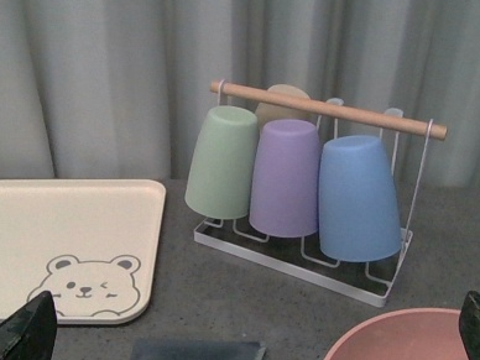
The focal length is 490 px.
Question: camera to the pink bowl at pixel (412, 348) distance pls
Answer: 35.6 cm

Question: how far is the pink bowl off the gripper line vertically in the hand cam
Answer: down by 20.5 cm

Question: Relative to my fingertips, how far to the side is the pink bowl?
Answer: right by 14.0 cm

